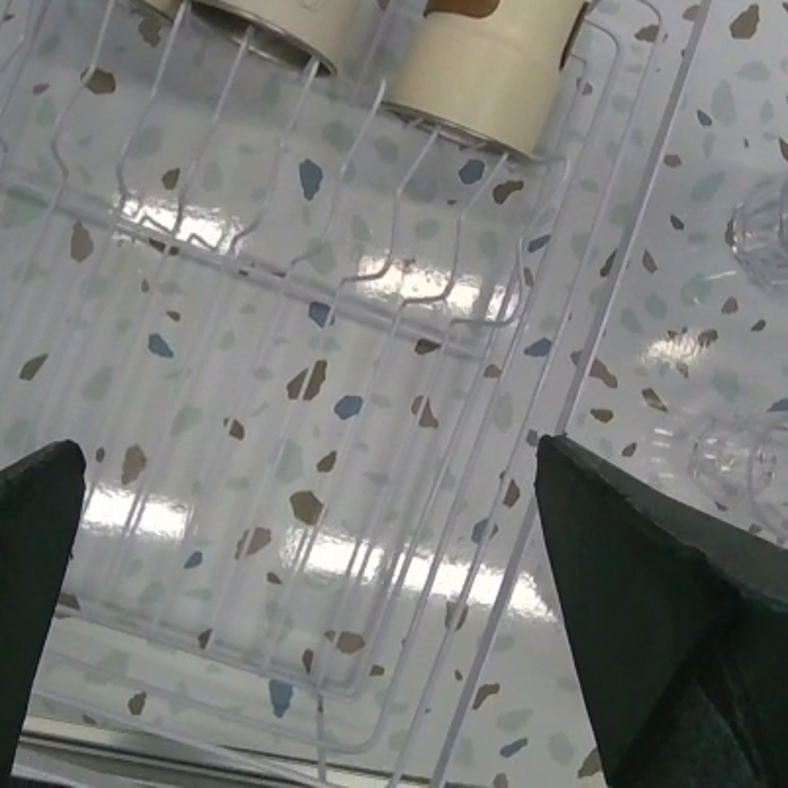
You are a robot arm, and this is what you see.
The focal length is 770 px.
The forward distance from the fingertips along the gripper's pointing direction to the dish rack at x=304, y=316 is 19.5 cm.
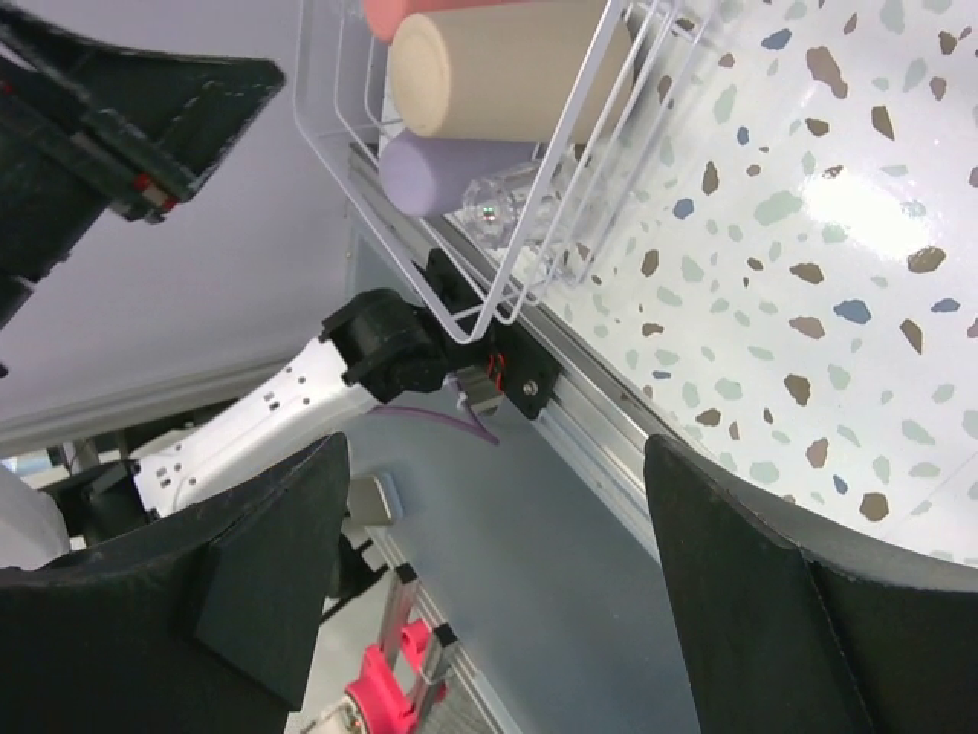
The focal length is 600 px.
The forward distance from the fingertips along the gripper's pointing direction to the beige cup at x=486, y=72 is 23.6 cm.
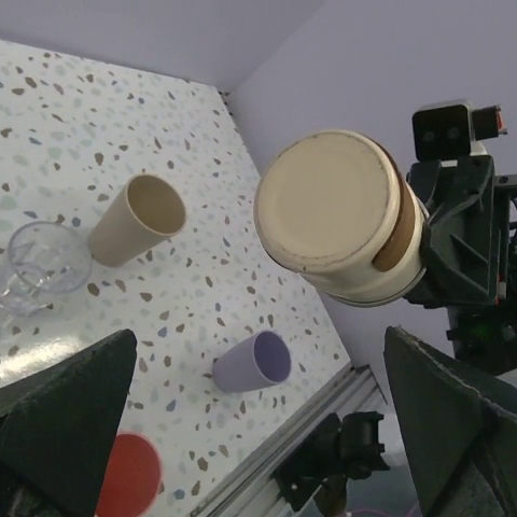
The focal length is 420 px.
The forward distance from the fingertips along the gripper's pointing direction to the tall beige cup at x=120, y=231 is 29.0 cm.
